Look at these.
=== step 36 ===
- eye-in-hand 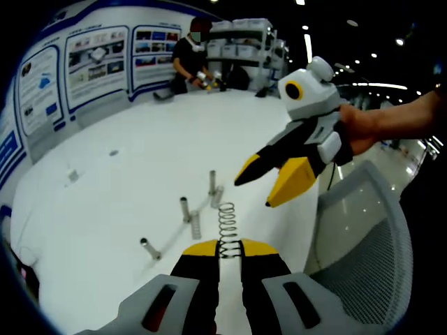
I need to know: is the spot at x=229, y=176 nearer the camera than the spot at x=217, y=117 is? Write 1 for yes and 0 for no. 1
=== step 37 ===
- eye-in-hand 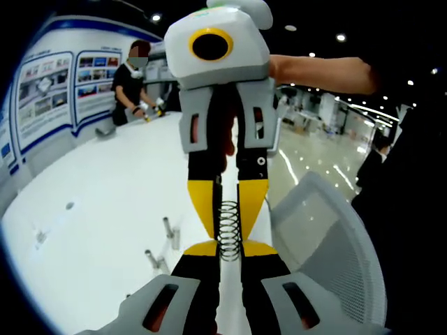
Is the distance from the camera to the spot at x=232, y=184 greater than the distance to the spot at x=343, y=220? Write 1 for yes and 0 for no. 1
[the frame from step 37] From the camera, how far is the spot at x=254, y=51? About 7.3 cm from the camera.
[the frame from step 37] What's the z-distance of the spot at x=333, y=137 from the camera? Depth: 464.0 cm.
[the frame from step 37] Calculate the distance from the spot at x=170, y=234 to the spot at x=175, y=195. ~14.5 cm
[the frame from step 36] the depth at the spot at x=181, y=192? Around 29.9 cm.
